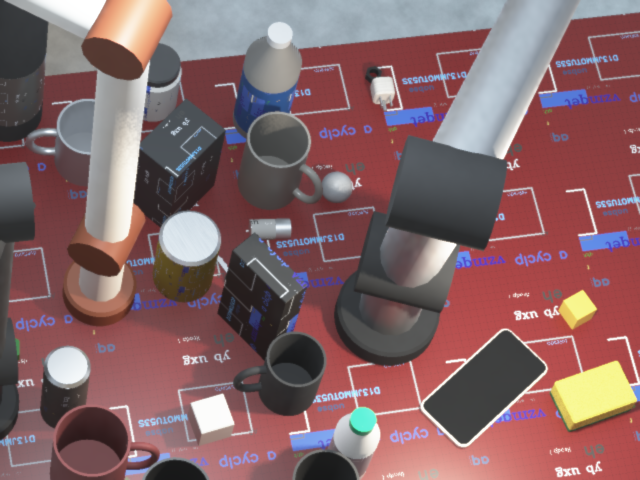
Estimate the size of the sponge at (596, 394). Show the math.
Real size ≈ 9.2 cm
Endpoints: (557, 409), (628, 383)
Size in the image = √((628 - 557)² + (409 - 383)²) = 76 px
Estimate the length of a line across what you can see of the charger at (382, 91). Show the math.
Real size ≈ 3.8 cm
Endpoints: (382, 77), (382, 106)
Size in the image = 106 - 77 = 29 px
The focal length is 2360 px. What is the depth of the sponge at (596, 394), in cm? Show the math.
Distance = focal length × real size / size in the image = 2360 × 9.2 / 76 = 285.7 cm
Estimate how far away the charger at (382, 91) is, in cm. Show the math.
Distance = focal length × real size / size in the image = 2360 × 3.8 / 29 = 309.2 cm
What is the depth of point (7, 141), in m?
2.950
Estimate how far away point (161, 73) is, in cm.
291.0
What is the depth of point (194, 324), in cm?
287.5
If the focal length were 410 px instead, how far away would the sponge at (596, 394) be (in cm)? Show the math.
Distance = focal length × real size / size in the image = 410 × 9.2 / 76 = 49.6 cm
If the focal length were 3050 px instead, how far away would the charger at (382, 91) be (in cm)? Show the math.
Distance = focal length × real size / size in the image = 3050 × 3.8 / 29 = 399.7 cm
